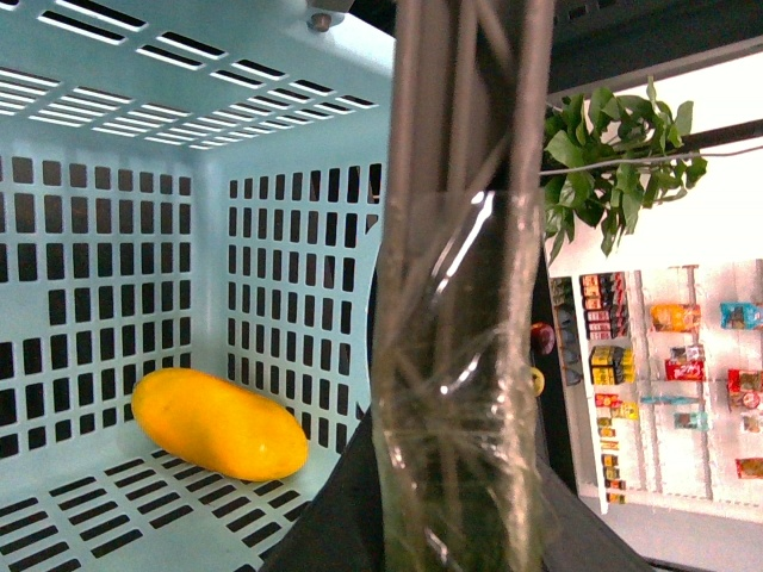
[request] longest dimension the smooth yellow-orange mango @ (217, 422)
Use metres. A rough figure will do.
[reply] 0.12 m.
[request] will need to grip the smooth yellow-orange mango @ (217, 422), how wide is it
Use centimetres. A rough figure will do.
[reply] 6 cm.
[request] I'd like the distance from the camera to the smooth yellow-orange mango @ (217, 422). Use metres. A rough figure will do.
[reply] 0.30 m.
